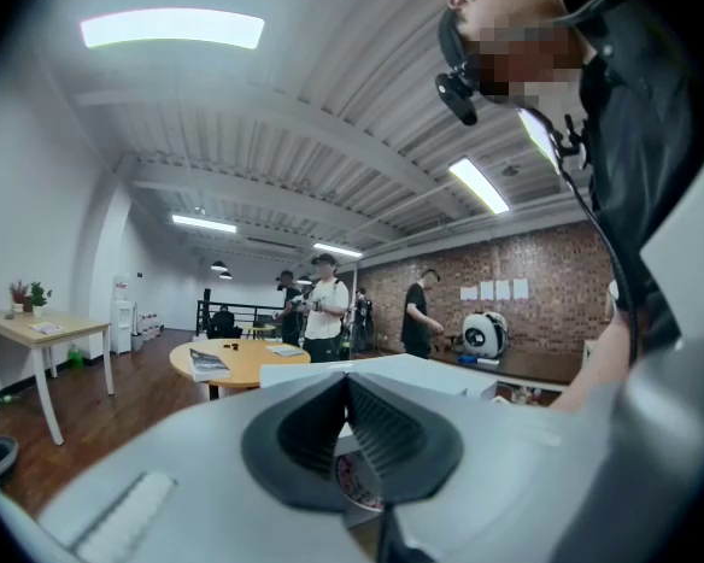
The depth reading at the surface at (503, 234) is 2.35 meters.
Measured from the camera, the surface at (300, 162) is 2.00 meters away.
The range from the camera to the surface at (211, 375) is 0.67 meters.
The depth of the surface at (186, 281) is 3.57 meters.
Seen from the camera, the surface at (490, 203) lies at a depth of 1.65 meters.
